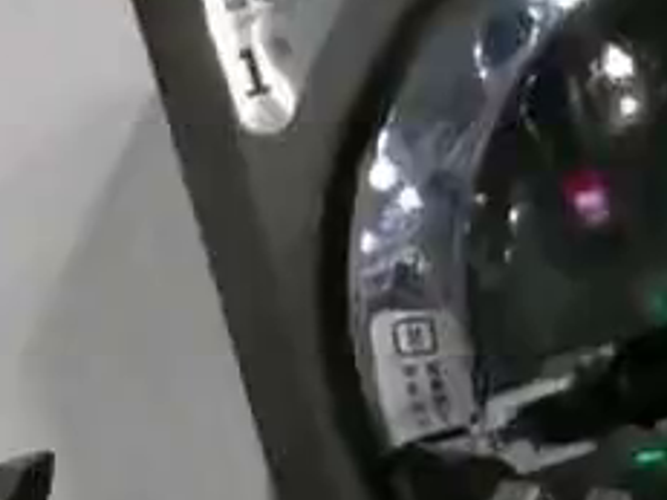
Question: Depth estimate for pixel x=567, y=128, please.
Answer: Around 650mm.

Question: Depth estimate for pixel x=53, y=59, please.
Answer: Around 1441mm.

Question: Depth estimate for pixel x=157, y=264, please.
Answer: Around 1425mm.

Question: Depth estimate for pixel x=625, y=281, please.
Answer: Around 661mm.

Question: Depth estimate for pixel x=339, y=296, please.
Answer: Around 638mm.

